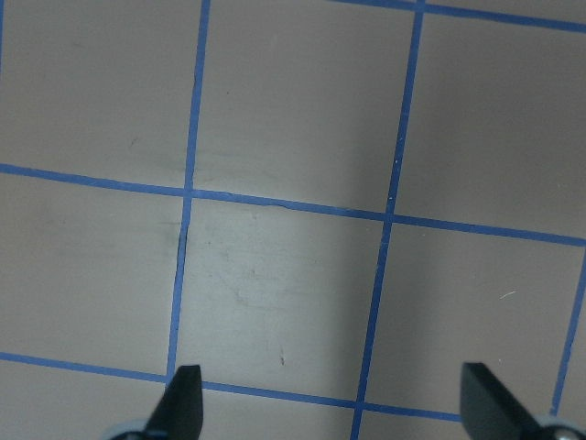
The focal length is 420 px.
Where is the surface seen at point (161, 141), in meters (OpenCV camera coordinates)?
(-0.160, -0.092, 0.500)

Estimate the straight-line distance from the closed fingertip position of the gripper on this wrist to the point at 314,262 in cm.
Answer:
35.2

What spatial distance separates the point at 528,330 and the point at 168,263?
446 millimetres

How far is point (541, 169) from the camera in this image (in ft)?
1.613

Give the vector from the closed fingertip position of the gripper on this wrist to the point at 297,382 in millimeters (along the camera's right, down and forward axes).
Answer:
(-12, 146, 370)

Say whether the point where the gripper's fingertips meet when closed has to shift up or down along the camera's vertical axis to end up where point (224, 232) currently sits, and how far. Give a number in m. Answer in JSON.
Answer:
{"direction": "up", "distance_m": 0.043}

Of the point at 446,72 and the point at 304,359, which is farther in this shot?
the point at 304,359

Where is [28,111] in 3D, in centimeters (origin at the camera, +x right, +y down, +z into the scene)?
(-31.7, -12.8, 49.9)

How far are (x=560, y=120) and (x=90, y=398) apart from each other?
0.665 m

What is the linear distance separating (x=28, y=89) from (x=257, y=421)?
490 mm

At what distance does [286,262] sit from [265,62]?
0.235 metres

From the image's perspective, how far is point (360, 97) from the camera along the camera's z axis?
48.8 centimetres

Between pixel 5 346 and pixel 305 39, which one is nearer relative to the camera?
pixel 305 39

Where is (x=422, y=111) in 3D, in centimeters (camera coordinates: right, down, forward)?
(14.5, -12.4, 48.8)

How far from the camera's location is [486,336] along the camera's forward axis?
20.34 inches

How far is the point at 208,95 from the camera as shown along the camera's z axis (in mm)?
492

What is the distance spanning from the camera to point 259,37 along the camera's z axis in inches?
19.01

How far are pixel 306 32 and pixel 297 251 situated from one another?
0.830 ft

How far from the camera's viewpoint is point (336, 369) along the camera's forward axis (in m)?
0.527

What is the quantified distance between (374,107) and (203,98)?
199 millimetres

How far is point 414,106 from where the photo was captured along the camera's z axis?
0.488 m

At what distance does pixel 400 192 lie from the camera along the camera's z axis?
49.9cm

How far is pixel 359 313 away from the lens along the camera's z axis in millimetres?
518

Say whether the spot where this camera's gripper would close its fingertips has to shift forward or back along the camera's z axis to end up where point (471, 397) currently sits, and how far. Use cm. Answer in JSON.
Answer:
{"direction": "back", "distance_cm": 2.3}

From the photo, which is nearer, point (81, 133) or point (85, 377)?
point (81, 133)
